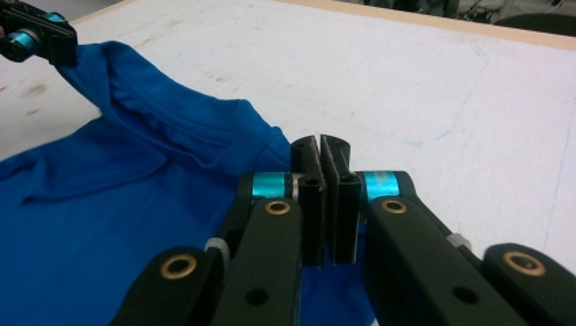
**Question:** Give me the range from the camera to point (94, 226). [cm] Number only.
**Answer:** 20.6

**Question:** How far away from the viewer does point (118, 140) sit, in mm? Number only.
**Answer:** 258

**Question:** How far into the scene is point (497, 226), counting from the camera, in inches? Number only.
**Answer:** 6.8

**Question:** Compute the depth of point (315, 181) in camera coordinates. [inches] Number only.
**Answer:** 3.3

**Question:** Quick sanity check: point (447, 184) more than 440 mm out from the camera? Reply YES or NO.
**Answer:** NO.

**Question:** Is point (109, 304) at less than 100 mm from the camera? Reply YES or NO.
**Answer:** NO.

